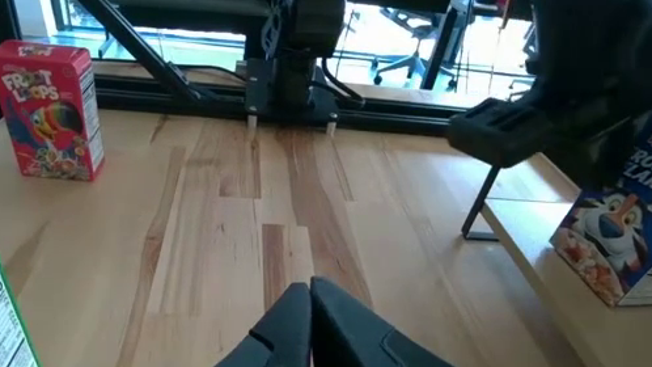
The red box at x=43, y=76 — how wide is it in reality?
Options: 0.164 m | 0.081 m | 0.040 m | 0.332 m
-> 0.081 m
